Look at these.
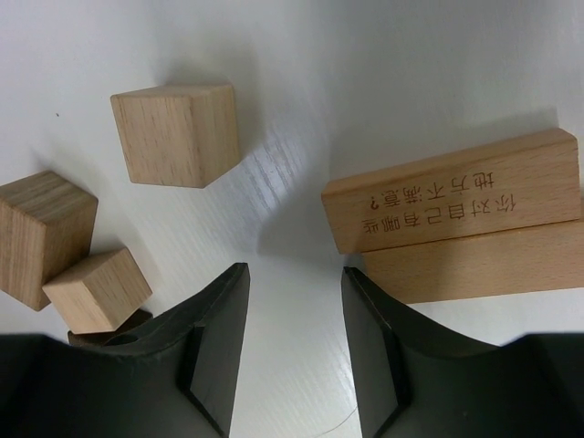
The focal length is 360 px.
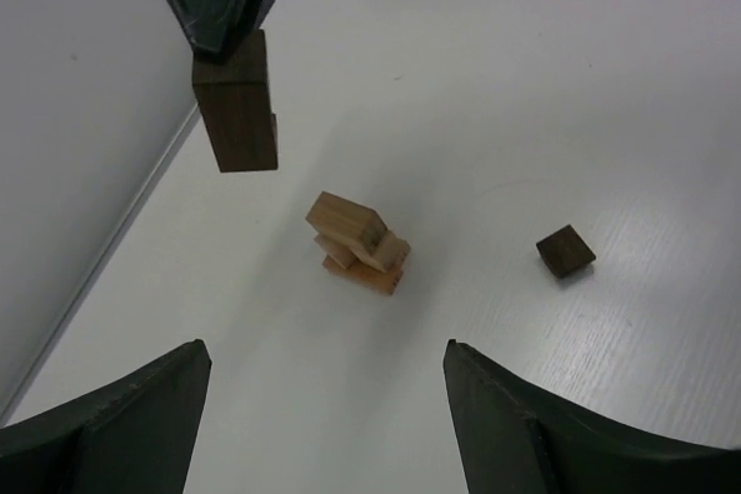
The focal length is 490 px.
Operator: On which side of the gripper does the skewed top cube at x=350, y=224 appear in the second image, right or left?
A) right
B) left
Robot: A
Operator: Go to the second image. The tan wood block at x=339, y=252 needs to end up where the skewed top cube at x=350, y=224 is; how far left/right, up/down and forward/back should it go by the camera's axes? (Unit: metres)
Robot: right: 0.010m, up: 0.020m and back: 0.042m
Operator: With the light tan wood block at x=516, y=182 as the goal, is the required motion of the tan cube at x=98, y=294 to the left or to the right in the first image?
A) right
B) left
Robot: A
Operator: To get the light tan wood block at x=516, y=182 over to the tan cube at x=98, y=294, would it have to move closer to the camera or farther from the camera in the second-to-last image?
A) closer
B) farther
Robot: B
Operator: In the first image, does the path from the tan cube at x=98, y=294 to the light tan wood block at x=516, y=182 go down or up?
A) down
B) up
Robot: B
